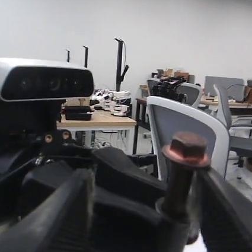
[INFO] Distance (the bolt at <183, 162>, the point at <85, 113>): 1918 mm
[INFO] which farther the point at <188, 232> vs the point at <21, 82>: the point at <21, 82>
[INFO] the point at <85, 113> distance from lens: 2005 mm
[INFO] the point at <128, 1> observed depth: 4788 mm
